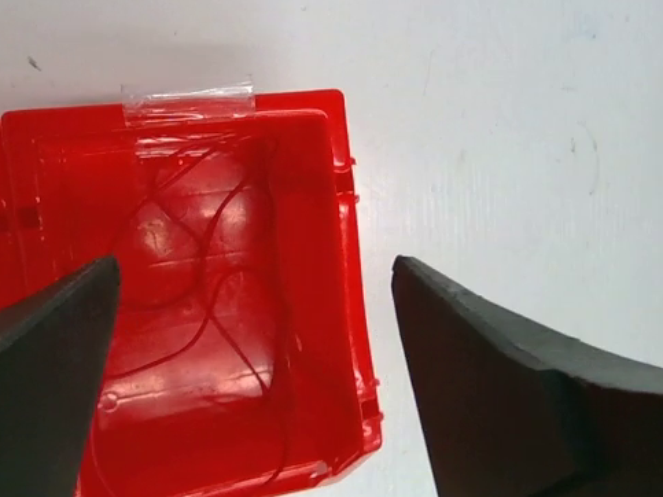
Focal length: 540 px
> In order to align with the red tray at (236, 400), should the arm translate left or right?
left
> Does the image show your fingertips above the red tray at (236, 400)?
yes
